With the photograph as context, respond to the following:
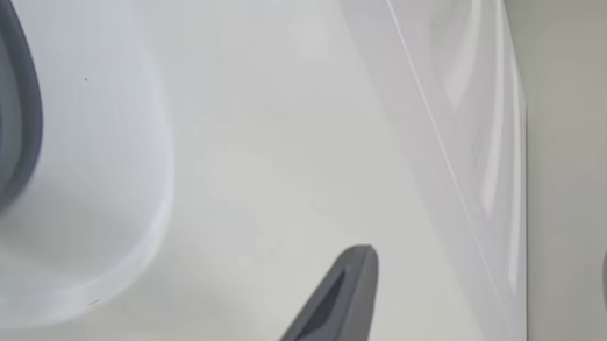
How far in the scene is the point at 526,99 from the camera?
663 mm

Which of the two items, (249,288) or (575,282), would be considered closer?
(249,288)

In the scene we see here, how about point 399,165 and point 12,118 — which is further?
point 12,118

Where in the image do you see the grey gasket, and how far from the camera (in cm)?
[1,91], 28.2 cm

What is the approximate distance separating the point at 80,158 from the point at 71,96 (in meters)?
0.039

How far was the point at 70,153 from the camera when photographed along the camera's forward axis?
30.5 centimetres

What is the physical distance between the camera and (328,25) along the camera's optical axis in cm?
19.0

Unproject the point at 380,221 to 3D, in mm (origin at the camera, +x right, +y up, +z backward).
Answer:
(34, -23, -252)

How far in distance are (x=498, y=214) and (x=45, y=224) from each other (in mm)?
265

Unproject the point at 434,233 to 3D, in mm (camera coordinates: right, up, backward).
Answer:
(58, -29, -252)

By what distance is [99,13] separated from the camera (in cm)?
23.6

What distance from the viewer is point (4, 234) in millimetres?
370

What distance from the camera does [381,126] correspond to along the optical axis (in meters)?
0.215

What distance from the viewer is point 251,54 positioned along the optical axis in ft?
0.681

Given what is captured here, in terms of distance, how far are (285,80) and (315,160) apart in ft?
0.126

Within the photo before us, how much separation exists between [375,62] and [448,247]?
0.335 ft

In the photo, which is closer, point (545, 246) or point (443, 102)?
point (443, 102)

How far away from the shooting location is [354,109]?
21.3cm
